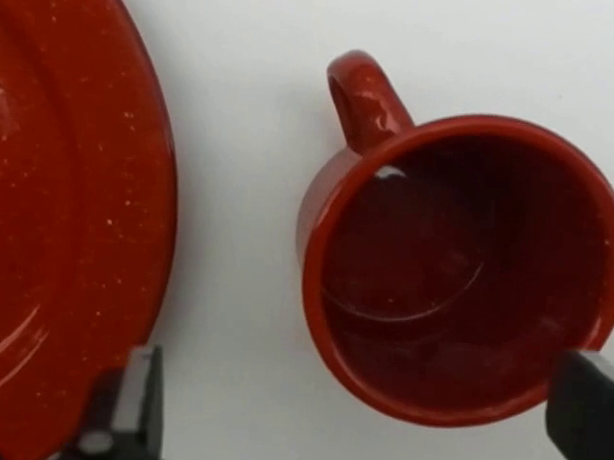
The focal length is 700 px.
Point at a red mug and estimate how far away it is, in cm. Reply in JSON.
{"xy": [463, 231], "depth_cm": 27.5}
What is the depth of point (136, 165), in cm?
25.9
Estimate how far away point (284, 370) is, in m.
0.295
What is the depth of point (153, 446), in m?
0.126
